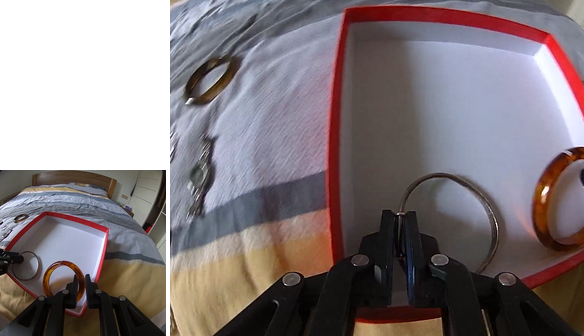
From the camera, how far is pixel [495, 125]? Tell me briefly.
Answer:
Somewhere near 0.145 meters.
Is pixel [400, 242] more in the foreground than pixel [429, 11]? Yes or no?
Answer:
Yes
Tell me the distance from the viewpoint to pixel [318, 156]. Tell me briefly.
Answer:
Roughly 0.138 meters from the viewpoint.
